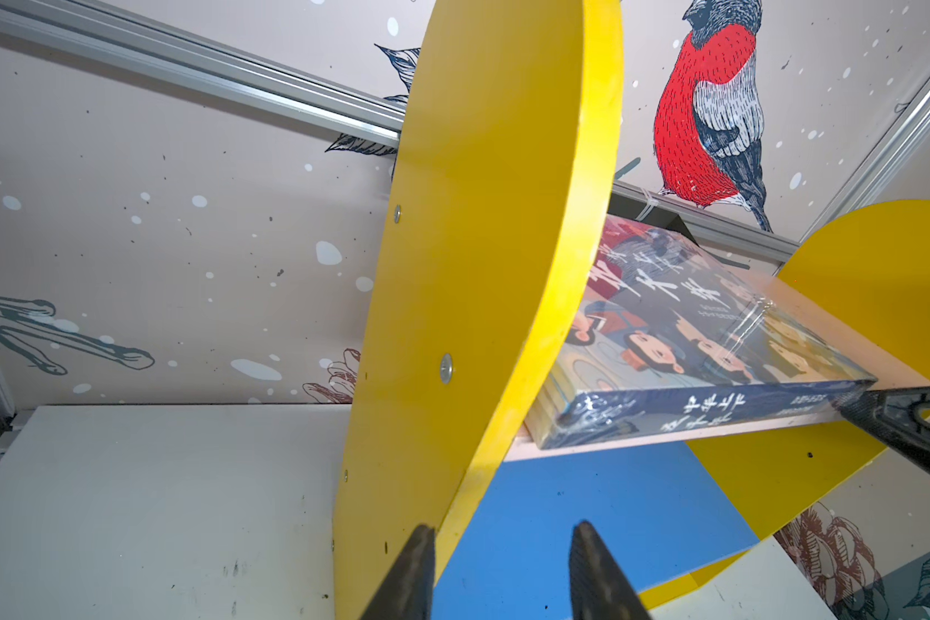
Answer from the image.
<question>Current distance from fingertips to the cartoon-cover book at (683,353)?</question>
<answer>0.109 metres</answer>
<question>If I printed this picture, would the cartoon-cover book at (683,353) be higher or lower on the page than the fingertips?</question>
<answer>higher</answer>
